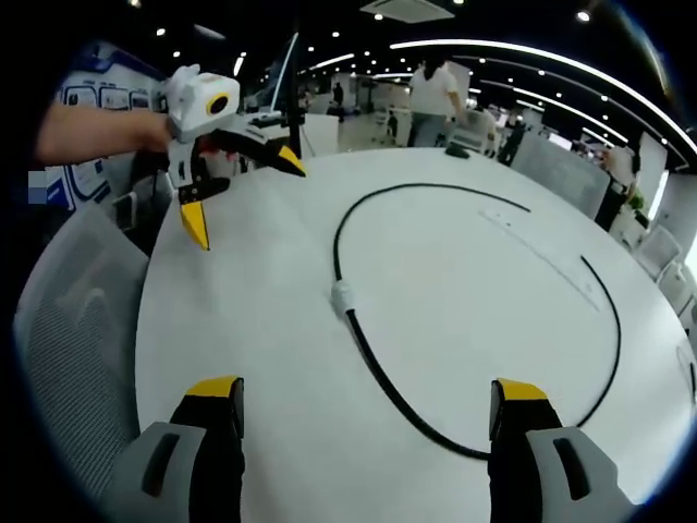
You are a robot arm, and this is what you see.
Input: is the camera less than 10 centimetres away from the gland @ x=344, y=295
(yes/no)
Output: no
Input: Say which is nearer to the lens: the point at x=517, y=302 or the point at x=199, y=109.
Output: point at x=199, y=109
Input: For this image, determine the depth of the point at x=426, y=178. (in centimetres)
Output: 50.8
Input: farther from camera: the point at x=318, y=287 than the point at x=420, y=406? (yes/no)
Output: yes
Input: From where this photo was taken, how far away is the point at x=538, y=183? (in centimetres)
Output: 67.8
